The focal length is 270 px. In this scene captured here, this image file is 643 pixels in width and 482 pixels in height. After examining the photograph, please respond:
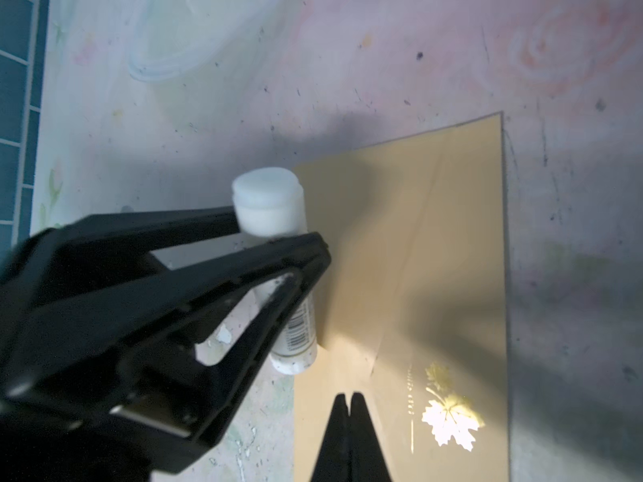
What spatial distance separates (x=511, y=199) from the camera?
10.3cm

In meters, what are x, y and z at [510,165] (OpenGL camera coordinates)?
(0.077, 0.028, -0.104)

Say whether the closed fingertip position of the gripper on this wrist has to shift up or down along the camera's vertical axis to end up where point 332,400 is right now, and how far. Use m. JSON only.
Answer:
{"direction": "down", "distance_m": 0.028}

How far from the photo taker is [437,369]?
11.5 centimetres

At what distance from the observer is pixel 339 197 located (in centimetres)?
15.0

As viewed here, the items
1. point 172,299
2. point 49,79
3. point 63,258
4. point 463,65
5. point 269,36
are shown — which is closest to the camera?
point 172,299

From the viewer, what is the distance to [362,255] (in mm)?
139

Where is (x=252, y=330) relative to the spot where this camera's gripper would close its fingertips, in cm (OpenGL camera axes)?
(-3.2, 2.3, -1.0)

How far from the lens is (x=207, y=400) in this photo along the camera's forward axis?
0.095 meters

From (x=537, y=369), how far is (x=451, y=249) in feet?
0.174

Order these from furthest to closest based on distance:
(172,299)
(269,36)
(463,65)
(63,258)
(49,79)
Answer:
(49,79) → (269,36) → (463,65) → (63,258) → (172,299)

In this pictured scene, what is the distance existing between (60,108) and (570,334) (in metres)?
0.603

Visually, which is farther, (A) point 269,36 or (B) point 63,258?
(A) point 269,36

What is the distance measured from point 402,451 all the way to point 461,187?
0.386 ft

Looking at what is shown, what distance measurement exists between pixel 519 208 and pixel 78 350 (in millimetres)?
142

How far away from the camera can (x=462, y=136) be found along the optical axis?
115mm

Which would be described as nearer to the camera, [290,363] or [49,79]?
[290,363]

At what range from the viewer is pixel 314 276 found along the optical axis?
0.103m

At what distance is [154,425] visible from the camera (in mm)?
80

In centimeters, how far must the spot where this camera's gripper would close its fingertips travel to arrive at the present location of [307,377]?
6.9

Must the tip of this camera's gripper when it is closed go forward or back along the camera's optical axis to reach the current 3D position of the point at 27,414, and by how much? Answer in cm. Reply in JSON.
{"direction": "back", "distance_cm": 3.0}

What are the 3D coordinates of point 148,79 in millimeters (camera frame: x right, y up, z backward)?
(-163, 143, -282)

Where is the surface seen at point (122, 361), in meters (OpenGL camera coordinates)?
(-0.049, -0.028, -0.071)

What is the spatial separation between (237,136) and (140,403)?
0.550ft

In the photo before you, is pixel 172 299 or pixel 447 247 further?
pixel 447 247

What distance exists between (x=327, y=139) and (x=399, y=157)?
0.151 feet

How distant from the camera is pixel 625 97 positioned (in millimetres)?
86
